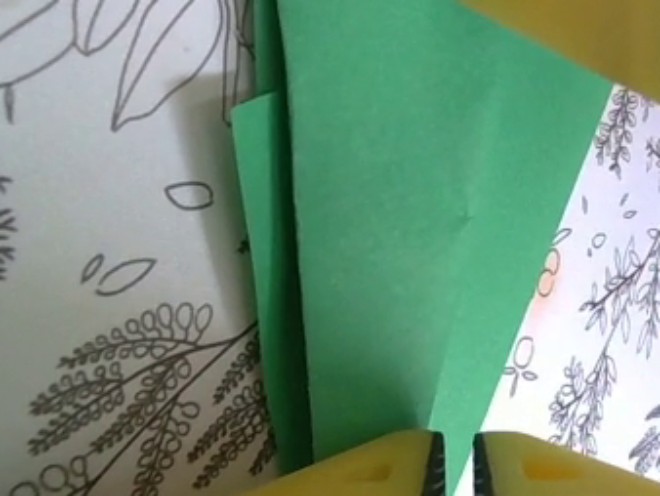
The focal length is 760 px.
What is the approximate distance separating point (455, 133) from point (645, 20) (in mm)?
39

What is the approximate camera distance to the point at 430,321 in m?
0.100

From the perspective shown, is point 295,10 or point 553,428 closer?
point 295,10

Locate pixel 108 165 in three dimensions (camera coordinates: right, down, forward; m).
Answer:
(-0.021, -0.008, 0.075)

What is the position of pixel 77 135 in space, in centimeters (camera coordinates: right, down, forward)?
(-2.3, -1.0, 7.3)

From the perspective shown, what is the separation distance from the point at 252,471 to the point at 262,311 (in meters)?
0.019

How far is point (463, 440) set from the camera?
0.116 metres

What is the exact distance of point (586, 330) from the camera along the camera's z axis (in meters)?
0.144

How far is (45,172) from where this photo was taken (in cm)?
7.1

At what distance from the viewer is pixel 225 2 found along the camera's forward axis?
8.1 cm

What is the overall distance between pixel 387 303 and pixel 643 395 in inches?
3.86

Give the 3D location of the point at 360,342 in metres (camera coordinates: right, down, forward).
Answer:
(0.004, 0.012, 0.095)

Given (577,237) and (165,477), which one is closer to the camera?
(165,477)

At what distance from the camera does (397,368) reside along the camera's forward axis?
9.9 centimetres

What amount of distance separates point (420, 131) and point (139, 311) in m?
0.038

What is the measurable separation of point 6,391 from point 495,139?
0.067 meters

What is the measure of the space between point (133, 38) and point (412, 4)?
33 mm

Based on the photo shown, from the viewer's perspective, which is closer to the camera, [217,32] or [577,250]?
[217,32]

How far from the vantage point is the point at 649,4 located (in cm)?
5.8

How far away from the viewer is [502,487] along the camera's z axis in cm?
7.5

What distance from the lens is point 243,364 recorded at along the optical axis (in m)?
0.089
